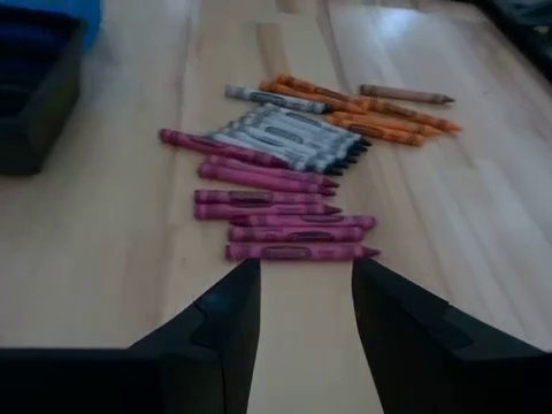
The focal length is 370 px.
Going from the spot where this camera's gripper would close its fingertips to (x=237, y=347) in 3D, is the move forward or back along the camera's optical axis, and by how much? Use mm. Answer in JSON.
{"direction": "back", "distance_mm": 37}

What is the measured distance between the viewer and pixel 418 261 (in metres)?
0.228

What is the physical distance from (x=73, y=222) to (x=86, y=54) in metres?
0.178

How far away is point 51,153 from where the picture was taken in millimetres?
235

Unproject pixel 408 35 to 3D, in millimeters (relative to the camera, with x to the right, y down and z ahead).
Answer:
(154, -200, 435)

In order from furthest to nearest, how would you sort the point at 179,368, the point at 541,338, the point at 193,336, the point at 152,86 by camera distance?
the point at 152,86 → the point at 541,338 → the point at 193,336 → the point at 179,368

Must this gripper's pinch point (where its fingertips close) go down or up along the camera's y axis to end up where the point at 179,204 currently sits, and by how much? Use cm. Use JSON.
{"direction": "up", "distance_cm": 2.1}

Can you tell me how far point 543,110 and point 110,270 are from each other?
1.366ft

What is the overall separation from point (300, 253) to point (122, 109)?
0.562ft

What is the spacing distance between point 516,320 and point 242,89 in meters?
0.245

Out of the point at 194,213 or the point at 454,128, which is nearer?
the point at 194,213

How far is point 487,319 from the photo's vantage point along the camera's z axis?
0.689 feet

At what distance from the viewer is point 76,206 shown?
0.213 meters

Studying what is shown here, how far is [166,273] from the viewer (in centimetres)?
19.5

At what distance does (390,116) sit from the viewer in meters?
0.320

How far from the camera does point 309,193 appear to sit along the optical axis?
242mm

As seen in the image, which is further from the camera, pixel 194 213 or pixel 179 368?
pixel 194 213

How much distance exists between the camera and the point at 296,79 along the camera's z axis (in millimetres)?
322

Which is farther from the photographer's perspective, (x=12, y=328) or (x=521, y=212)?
(x=521, y=212)

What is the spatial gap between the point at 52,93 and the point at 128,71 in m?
0.110

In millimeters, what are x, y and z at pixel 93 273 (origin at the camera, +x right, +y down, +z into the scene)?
(-93, 34, 189)

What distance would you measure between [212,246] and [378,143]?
16.2cm

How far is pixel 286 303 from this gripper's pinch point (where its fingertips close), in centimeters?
9.2

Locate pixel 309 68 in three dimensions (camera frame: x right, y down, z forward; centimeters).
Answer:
(3.1, -13.0, 35.1)

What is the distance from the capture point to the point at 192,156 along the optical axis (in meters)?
0.252

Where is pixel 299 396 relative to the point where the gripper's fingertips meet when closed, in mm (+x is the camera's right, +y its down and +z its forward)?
(2, 66, 58)

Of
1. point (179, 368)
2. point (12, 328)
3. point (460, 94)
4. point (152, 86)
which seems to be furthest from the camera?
point (460, 94)
